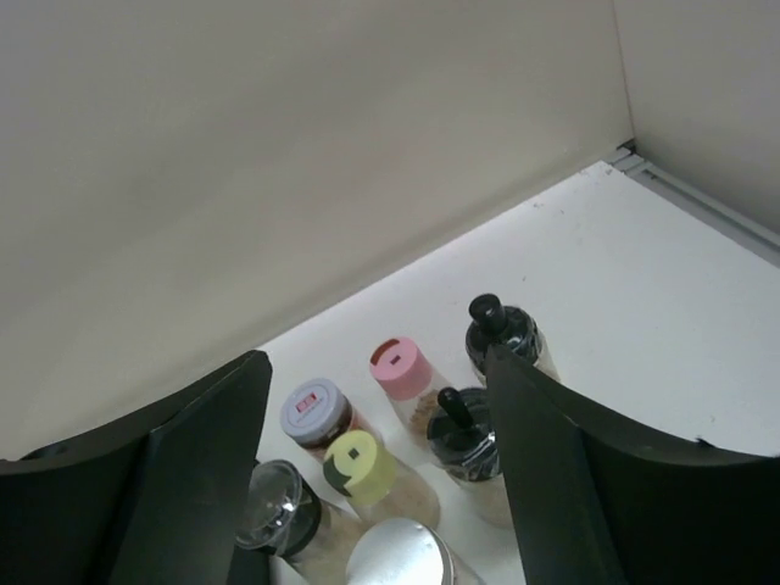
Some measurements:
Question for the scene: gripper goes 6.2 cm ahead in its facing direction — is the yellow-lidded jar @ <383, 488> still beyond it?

no

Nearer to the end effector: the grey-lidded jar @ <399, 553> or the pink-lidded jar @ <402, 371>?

the grey-lidded jar

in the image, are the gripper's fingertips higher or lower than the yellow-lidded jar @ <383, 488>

higher

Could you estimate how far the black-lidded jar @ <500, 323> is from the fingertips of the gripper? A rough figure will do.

23 cm

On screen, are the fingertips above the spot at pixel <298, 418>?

yes

